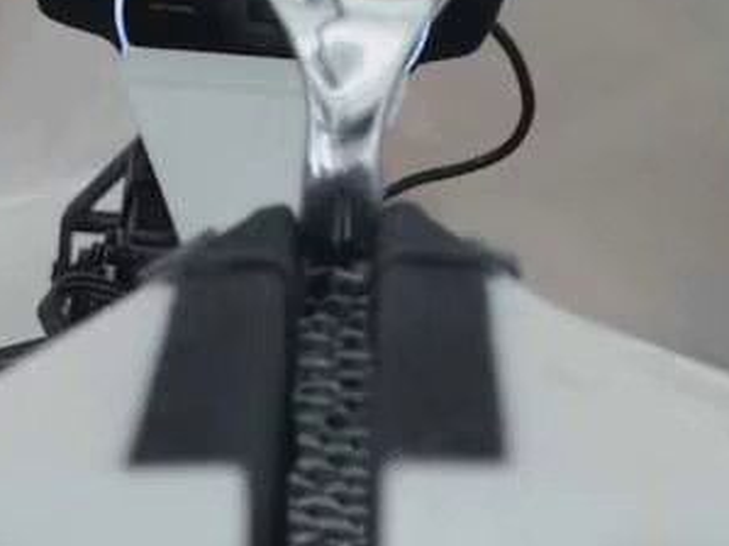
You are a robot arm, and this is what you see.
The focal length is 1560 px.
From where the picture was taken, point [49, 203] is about 35 inches away.
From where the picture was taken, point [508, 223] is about 36 inches away.
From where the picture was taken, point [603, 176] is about 34 inches away.
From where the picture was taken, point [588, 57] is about 33 inches away.
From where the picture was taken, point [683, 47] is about 32 inches away.
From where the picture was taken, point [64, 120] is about 34 inches away.
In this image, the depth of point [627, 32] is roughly 33 inches.
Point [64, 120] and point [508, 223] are 10 inches apart.
